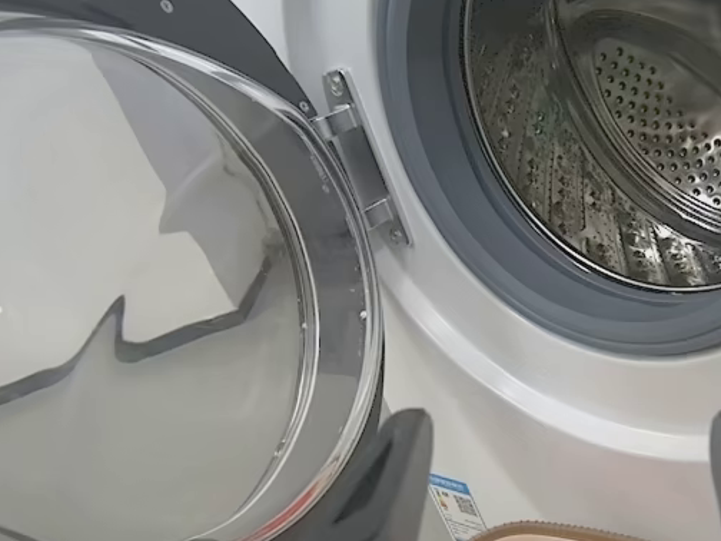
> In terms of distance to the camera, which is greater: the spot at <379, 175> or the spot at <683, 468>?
The spot at <379, 175>
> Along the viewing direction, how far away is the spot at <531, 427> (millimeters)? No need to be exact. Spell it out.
Five hundred fifty millimetres
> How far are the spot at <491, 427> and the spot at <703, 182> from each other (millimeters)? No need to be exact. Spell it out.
Three hundred eleven millimetres
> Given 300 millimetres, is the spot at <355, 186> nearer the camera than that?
No
